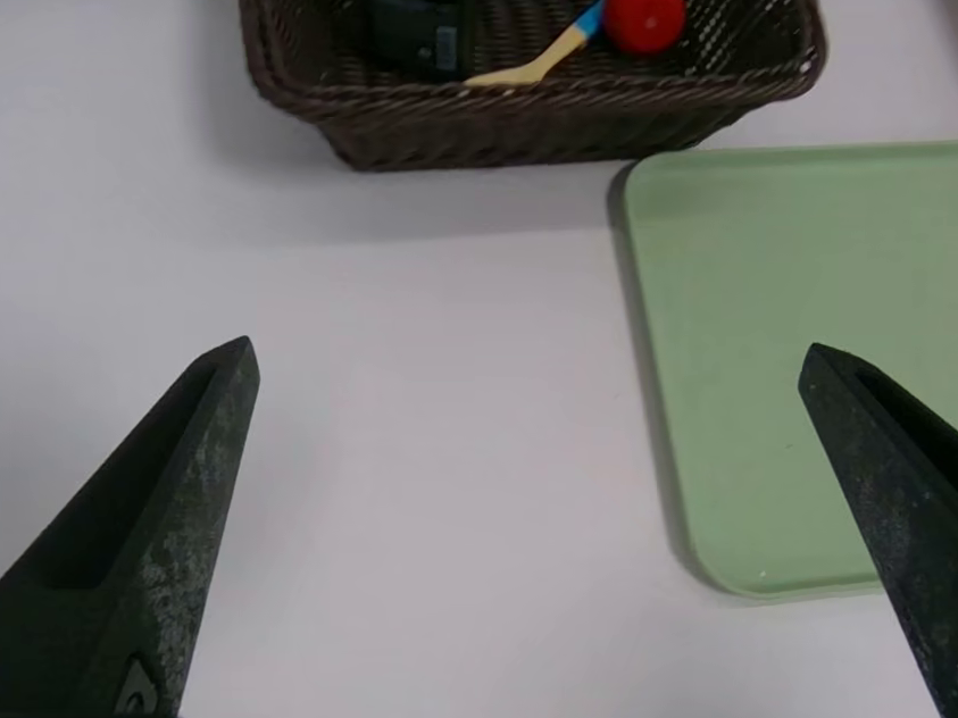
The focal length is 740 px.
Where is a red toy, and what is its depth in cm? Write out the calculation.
Pixel: (643, 18)
Edges: (602, 14), (684, 14)
Span in pixels = 684 - 602 = 82 px
Real span ~ 5.0 cm
Depth = focal length * real span / span in pixels = 740 * 5.0 / 82 = 45.1 cm
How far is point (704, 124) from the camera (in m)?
0.421
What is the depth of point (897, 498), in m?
0.097
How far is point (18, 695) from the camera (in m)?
0.062
